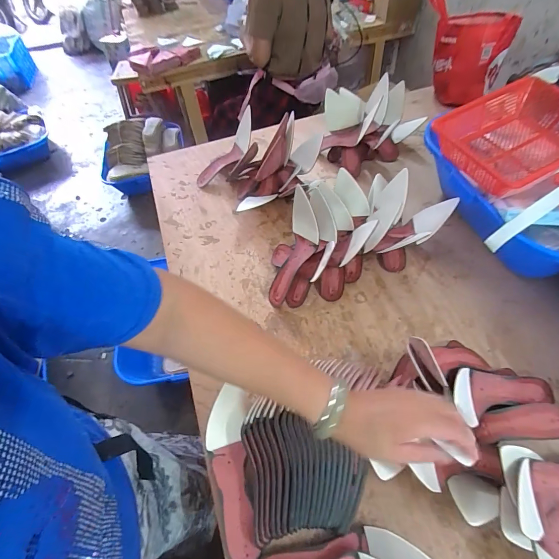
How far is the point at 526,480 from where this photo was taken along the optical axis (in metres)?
0.472

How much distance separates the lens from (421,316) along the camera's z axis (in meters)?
0.719

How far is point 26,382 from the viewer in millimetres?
213

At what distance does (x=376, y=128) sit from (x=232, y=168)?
458mm

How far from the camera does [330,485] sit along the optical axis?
50.3 cm

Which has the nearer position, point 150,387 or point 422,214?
point 422,214

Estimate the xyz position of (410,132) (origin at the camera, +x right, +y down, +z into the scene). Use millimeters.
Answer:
(418, -469, 1078)

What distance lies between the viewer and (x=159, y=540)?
526 millimetres

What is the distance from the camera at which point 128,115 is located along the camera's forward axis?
8.135 feet

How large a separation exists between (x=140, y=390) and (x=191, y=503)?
3.058 feet

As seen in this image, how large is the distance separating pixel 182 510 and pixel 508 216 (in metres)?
0.833

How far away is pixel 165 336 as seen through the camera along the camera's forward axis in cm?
35.2

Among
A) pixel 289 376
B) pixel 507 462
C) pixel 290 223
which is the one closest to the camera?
pixel 289 376

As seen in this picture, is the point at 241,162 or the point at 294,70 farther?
the point at 294,70

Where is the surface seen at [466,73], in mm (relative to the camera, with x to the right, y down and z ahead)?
(653, -718, 1181)

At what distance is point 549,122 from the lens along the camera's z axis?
0.792 metres

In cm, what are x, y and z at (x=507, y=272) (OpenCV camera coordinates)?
(51.4, -1.5, 76.3)

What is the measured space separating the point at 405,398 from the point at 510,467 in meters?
0.246

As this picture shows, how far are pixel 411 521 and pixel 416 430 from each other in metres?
0.290

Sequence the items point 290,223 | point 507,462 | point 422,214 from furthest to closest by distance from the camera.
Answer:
point 290,223 → point 422,214 → point 507,462

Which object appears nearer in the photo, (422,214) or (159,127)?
(422,214)

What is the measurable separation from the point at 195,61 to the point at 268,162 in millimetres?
1239

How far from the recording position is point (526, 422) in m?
0.533
